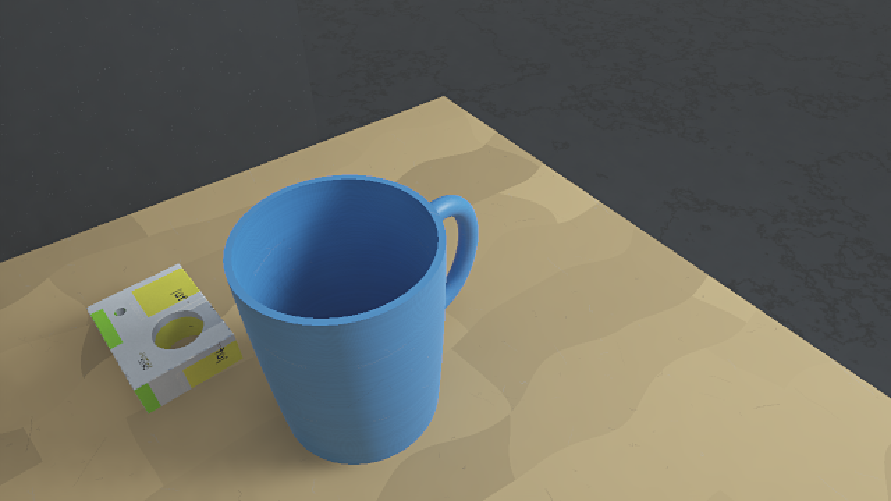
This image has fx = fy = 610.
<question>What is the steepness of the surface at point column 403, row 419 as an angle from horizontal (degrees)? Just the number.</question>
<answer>87</answer>
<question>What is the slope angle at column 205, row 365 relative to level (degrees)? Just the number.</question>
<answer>90</answer>
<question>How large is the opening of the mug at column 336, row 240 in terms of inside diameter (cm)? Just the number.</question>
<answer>8</answer>
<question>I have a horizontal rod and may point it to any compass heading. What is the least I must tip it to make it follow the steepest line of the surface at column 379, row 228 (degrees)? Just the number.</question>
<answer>89</answer>
